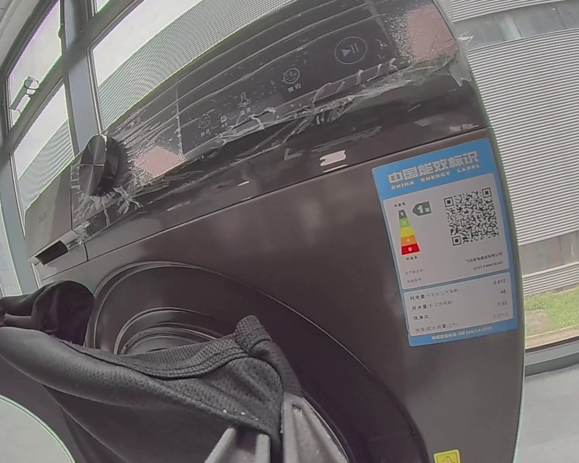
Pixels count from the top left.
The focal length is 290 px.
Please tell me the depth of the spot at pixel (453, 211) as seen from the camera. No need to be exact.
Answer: 14 cm
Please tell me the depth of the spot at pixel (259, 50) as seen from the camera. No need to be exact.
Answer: 17 cm
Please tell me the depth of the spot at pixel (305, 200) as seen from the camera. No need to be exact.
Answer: 17 cm
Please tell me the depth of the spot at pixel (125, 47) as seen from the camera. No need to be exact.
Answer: 120 cm
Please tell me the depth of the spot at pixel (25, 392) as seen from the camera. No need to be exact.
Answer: 26 cm
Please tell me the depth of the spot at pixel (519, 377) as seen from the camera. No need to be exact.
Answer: 14 cm
